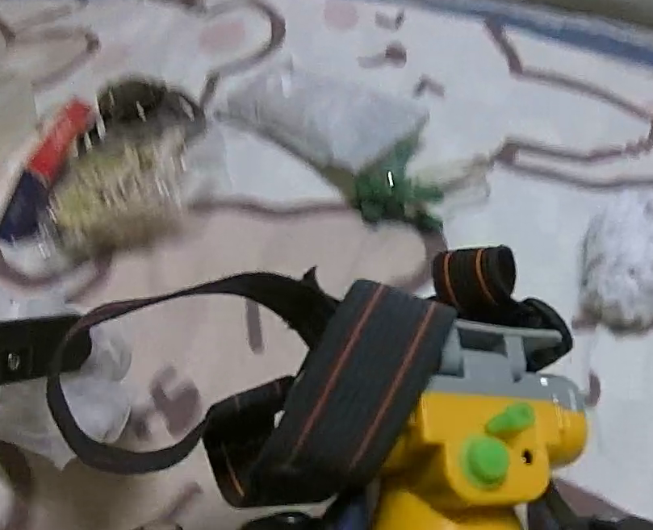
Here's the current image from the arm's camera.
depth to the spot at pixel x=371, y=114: 14.6 inches
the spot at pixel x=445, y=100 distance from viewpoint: 16.8 inches
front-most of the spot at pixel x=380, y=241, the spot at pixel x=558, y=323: the spot at pixel x=558, y=323
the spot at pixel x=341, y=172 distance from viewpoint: 14.4 inches
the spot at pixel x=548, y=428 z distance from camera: 4.6 inches
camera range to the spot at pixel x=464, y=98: 16.8 inches
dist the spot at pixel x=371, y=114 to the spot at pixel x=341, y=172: 1.7 inches
